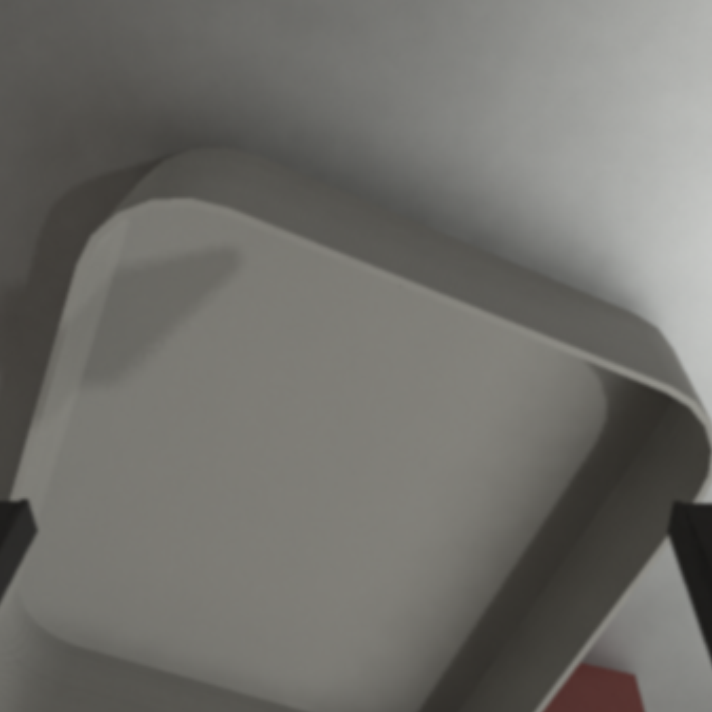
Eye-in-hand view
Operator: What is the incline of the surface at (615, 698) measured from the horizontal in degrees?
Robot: 90
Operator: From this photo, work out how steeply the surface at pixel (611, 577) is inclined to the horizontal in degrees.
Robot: 90
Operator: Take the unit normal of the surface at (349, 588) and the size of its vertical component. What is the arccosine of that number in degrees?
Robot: 0
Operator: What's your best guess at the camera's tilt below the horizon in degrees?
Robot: 59
